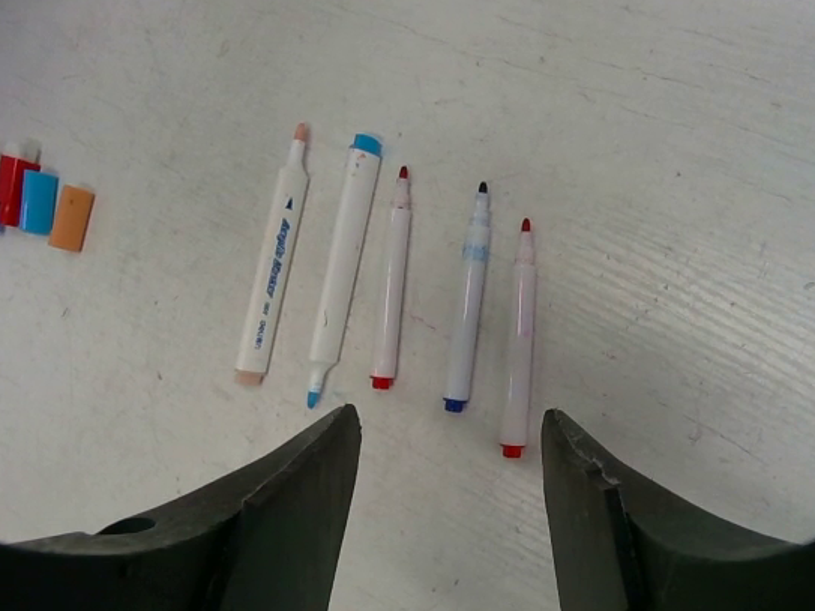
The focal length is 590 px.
Query: How far must the end effector move forward until its tips are level with the thin white pen barrel at (x=514, y=431) in mm? Digits only.
Result: 38
Query: Work out how far left or right the thin white pen barrel at (x=514, y=431) is from the claw. I need it in mm.
Result: right 21
